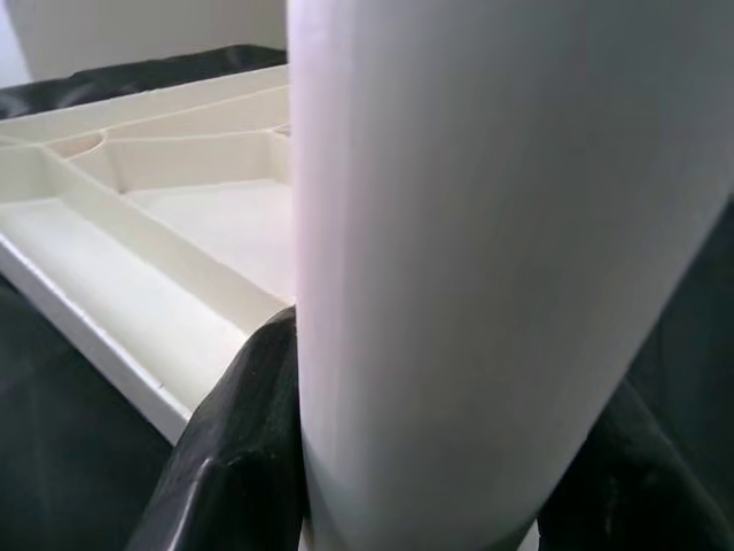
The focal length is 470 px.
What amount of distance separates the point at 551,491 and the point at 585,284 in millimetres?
29

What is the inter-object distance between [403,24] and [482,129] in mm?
11

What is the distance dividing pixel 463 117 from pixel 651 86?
17mm

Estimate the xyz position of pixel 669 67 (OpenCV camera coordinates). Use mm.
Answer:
(26, -17, 39)

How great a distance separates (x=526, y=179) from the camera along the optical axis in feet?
0.142

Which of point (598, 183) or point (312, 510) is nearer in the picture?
point (598, 183)

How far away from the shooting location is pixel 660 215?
1.85 inches

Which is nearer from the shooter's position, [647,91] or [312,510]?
[647,91]

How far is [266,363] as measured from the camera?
0.066m

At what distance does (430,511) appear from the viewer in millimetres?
56

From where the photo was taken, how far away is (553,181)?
0.143 feet

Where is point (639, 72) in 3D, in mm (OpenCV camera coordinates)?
(24, -17, 40)

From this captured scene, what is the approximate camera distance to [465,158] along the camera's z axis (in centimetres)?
4.2

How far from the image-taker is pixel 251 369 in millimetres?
65

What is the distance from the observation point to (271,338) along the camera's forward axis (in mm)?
69

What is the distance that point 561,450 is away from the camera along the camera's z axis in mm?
56

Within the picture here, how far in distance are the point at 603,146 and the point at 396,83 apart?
0.066 ft

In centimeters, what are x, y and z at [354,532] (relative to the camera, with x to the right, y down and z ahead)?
(-0.2, 3.4, 6.0)
